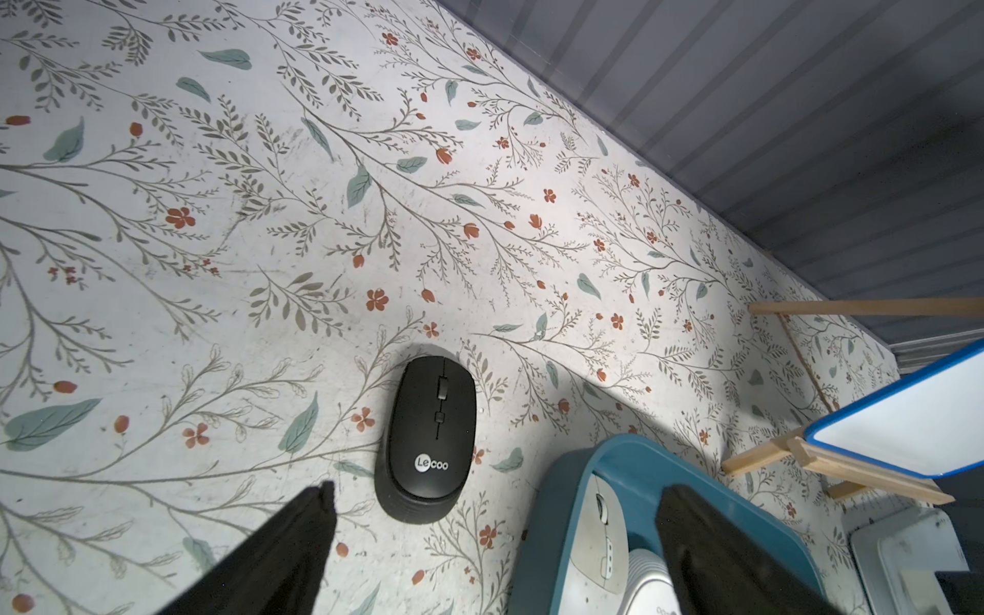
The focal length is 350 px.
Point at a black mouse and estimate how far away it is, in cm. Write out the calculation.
Location: (428, 438)
Edges: (386, 428), (471, 454)
Size in pixels = √((471 - 386)² + (454 - 428)²) = 89 px
Physical size ≈ 5.6 cm
Distance = focal length · physical size / size in pixels = 350 · 5.6 / 89 = 22.0 cm
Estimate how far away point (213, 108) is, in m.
0.250
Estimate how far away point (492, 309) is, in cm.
29.7
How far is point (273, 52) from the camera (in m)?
0.284
